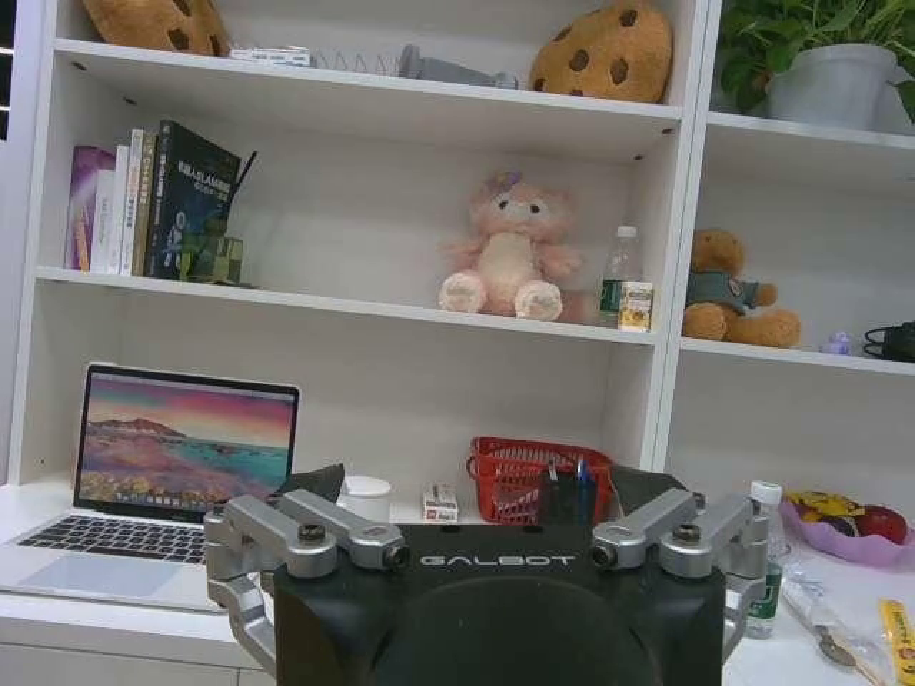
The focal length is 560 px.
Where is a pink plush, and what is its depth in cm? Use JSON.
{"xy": [506, 267], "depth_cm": 95.1}
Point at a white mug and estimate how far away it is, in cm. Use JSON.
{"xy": [363, 493], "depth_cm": 72.4}
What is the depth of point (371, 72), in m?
1.071
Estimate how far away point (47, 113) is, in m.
0.842
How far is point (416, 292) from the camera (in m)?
1.094
